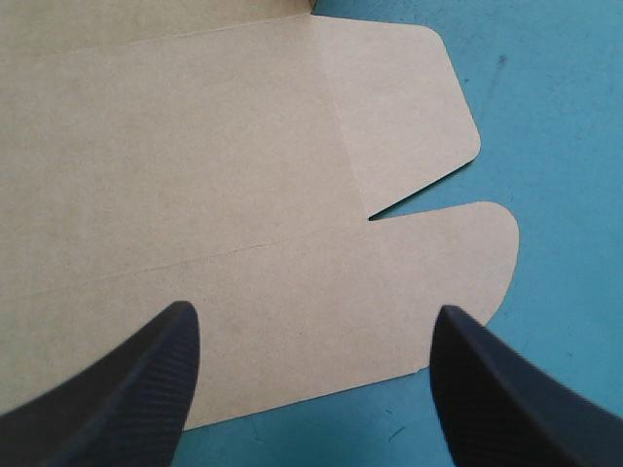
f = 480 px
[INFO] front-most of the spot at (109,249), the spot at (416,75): spot at (109,249)
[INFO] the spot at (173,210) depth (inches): 13.1
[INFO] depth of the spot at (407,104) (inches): 14.5
